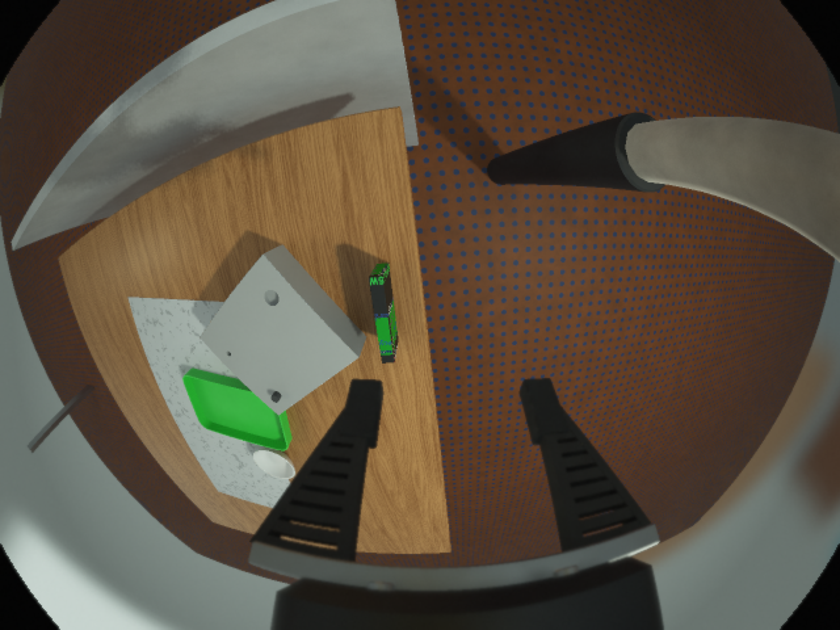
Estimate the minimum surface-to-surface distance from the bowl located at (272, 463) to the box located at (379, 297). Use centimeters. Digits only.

27.6

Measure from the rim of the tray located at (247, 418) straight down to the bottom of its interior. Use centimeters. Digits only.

1.8

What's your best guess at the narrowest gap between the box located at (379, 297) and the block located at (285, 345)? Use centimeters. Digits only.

2.3

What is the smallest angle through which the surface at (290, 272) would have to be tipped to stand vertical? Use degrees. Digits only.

0

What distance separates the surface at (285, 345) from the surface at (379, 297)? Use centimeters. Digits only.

11.8

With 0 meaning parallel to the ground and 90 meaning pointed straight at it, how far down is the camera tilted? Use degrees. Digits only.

66

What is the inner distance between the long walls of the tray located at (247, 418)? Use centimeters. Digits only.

11.3

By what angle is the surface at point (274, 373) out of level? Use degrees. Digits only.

0

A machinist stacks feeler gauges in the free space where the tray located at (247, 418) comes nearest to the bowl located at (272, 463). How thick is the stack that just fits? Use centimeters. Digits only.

0.7

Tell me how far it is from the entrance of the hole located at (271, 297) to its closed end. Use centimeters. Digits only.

0.6

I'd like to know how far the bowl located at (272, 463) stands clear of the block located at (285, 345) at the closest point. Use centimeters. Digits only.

12.3

